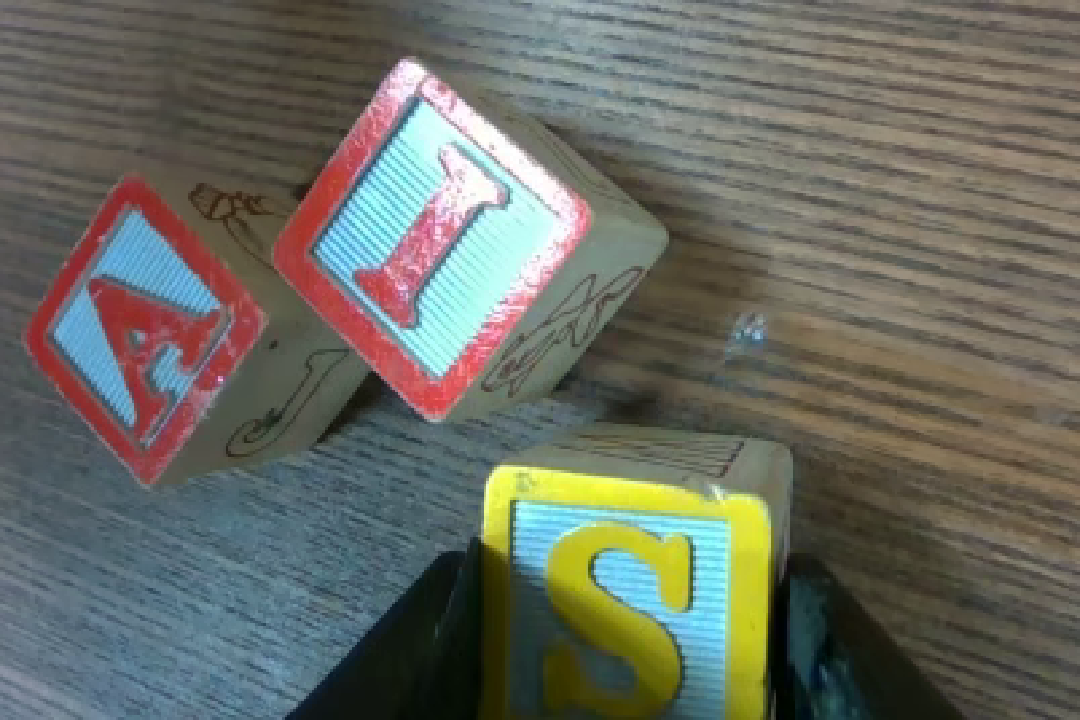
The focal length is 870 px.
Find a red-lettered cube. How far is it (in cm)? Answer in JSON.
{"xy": [189, 355], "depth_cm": 10.5}
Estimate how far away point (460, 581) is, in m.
0.08
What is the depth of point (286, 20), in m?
0.14
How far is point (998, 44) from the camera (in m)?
0.10
